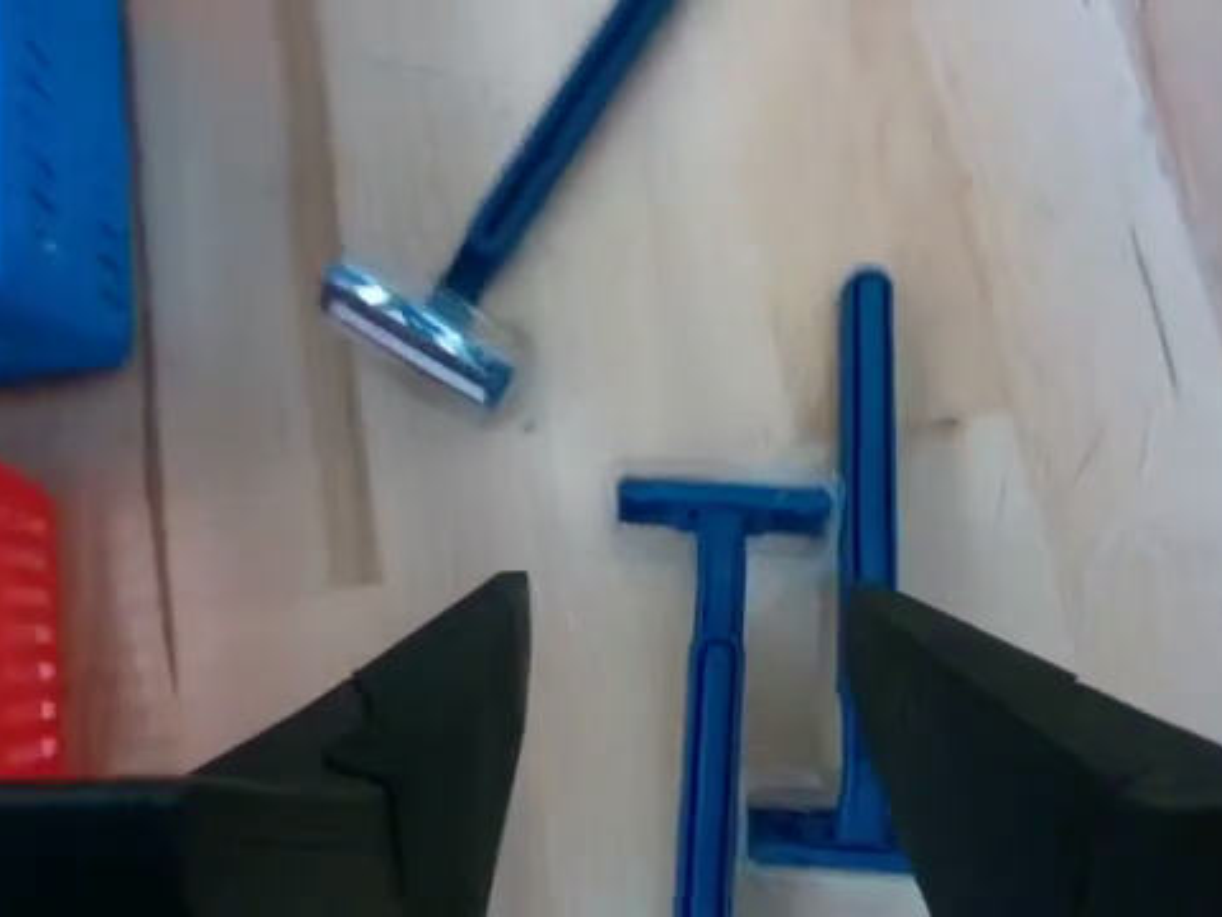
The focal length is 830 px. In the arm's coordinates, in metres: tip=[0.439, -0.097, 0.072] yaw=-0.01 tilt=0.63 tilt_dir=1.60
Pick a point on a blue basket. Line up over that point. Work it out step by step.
Blue basket: pixel (47, 205)
Going straight down, the gripper lands at: (675, 641)
Gap right in the image: about -0.107 m
Gap up in the image: about 0.069 m
Image right, in the arm's axes = (cos(yaw), sin(yaw)) = (cos(-0.01), sin(-0.01)) = (1.000, -0.010)
Image up, in the arm's axes = (-sin(yaw), cos(yaw)) = (0.010, 1.000)
Move = gap right * image right + gap up * image up = -0.107 * (1.000, -0.010) + 0.069 * (0.010, 1.000) = (-0.106, 0.070) m
New position = tip + move = (0.439, -0.097) + (-0.106, 0.070) = (0.333, -0.027) m
Length of the move = sqrt((-0.106)^2 + 0.070^2) = 0.127 m
Lined up before the move (within 0.02 m)? 0.127 >= 0.02, so no
